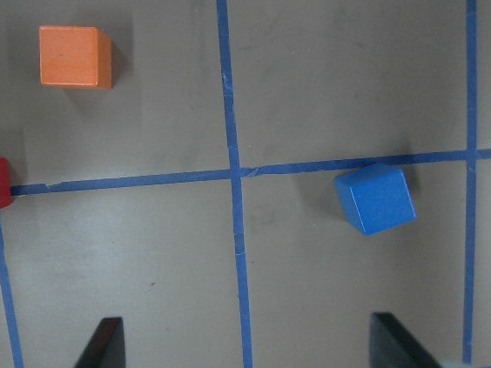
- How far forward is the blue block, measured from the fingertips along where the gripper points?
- About 20.0 centimetres.
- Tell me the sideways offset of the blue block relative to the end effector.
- Right by 12.9 centimetres.
